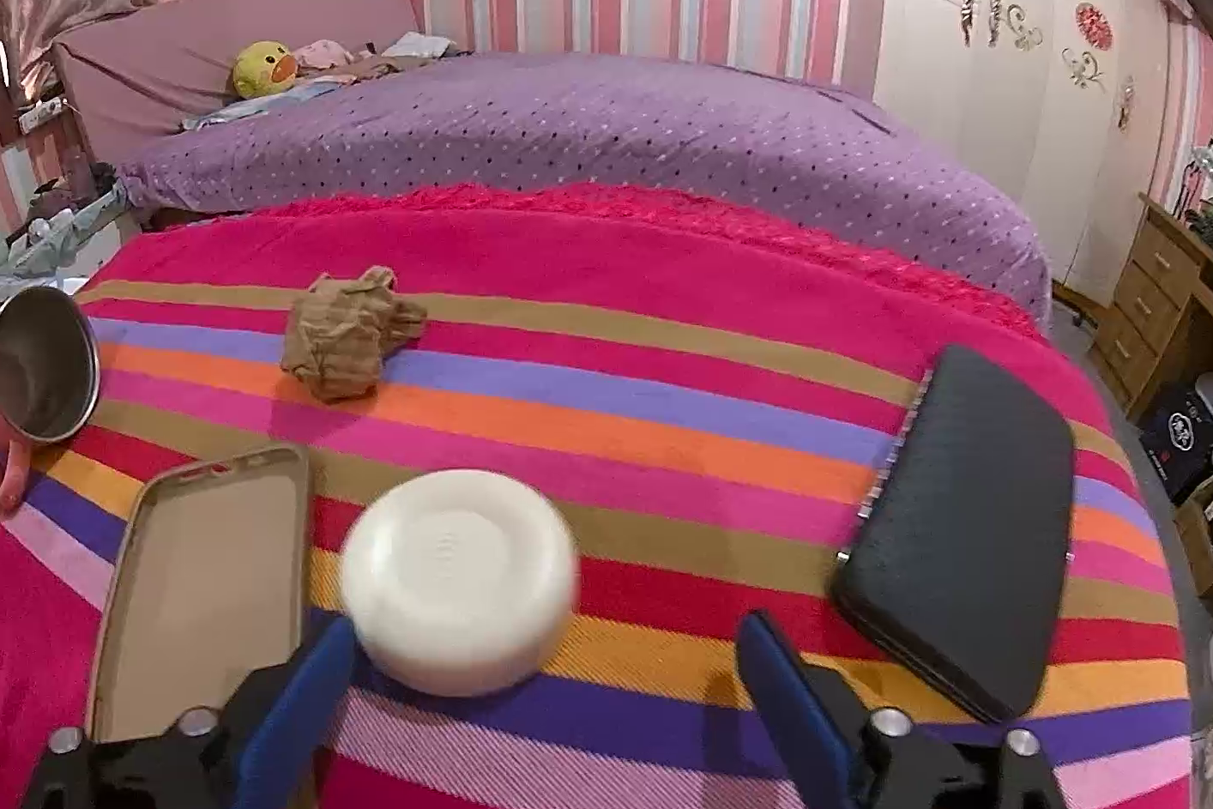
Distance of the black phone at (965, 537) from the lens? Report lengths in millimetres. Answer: That's 118 mm.
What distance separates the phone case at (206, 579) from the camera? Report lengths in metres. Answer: I'd say 0.133 m.
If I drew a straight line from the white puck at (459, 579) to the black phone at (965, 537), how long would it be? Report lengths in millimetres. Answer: Close to 143 mm.
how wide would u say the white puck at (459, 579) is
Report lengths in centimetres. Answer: Maybe 5.6 cm.
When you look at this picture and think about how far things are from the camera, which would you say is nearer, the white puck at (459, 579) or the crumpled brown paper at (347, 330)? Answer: The white puck is closer to the camera.
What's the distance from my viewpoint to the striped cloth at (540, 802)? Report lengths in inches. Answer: Its depth is about 3.8 in.
